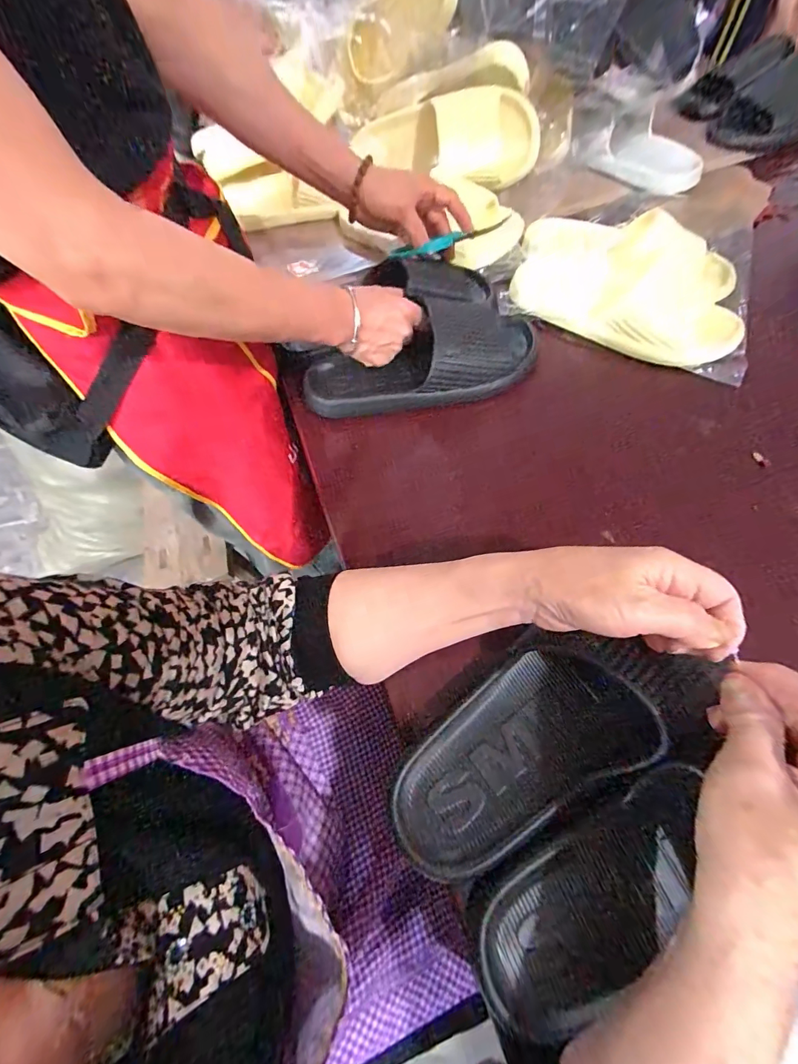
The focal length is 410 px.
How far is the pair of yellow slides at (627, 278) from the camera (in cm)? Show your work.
Edges: (523, 247), (745, 329)
Real span: about 28.2 cm
Apparent span = sqrt((745 - 523)^2 + (329 - 247)^2) = 237 px
Depth = focal length * real span / apparent span = 410 * 28.2 / 237 = 48.8 cm
